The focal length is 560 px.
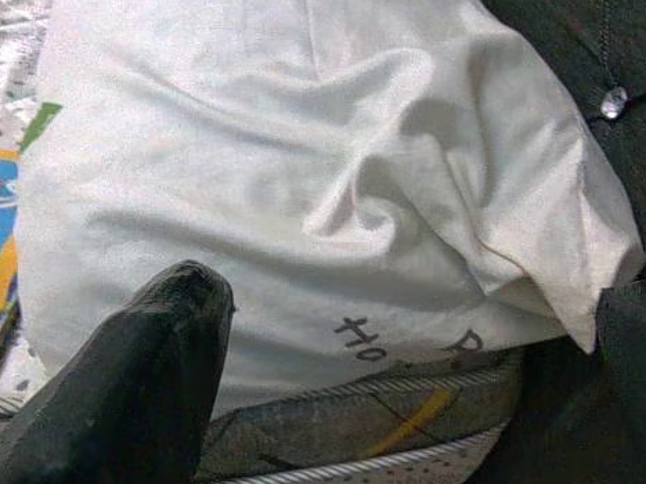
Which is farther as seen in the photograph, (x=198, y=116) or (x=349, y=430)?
(x=349, y=430)

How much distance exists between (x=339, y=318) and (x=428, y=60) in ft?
0.436

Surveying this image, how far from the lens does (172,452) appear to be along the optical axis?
0.075 metres

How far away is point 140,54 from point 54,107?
0.190ft

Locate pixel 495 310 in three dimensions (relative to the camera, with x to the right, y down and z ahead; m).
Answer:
(0.090, 0.036, 0.287)

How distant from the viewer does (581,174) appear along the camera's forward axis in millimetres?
285

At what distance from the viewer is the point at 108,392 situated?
0.063 metres

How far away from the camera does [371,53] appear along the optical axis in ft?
0.982

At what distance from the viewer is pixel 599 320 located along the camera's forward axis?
9.9 centimetres

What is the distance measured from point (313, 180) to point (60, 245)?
12.8cm

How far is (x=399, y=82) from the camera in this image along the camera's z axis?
0.918ft

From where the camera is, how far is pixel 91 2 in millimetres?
375

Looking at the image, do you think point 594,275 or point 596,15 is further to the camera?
point 596,15

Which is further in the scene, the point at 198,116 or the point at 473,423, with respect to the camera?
the point at 473,423

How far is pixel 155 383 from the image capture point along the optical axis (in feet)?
0.229

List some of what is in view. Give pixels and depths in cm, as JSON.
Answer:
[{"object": "pillow", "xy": [327, 165], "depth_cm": 27.6}]

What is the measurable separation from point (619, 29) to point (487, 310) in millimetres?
189

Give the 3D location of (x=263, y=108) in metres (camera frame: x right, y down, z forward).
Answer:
(-0.029, -0.066, 0.285)
